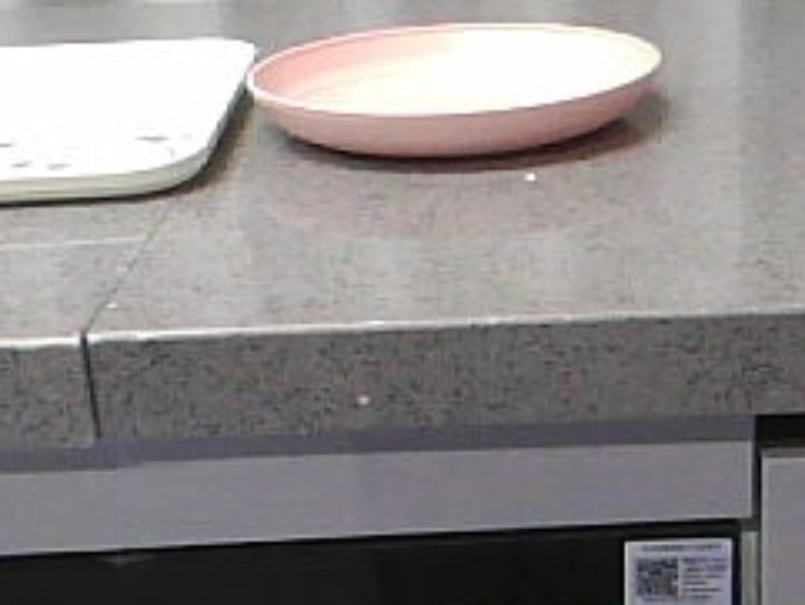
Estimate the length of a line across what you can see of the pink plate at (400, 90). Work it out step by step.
Real size: about 18.4 cm
Opposite edges: (252, 90), (642, 90)
Apparent size = 642 - 252 = 390 px
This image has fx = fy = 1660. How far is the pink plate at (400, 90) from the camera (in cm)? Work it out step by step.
Distance from the camera = focal length * real size / apparent size = 1660 * 18.4 / 390 = 78.3 cm
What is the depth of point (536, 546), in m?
0.597
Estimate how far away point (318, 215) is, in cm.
66.0
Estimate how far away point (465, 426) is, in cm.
57.0
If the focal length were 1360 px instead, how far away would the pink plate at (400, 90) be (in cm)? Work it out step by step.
Distance from the camera = focal length * real size / apparent size = 1360 * 18.4 / 390 = 64.2 cm
